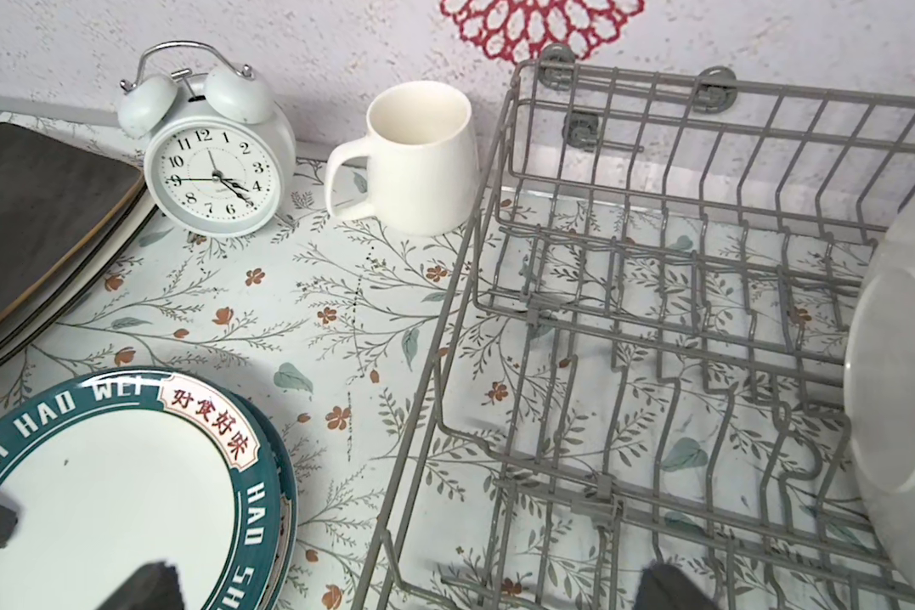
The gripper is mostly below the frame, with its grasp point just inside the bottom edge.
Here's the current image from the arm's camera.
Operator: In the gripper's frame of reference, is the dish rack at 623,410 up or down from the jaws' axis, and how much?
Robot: Move the gripper 6.0 inches down.
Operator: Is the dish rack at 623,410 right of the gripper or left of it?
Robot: From what I can see, right.
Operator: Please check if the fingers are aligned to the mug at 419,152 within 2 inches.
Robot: Yes.
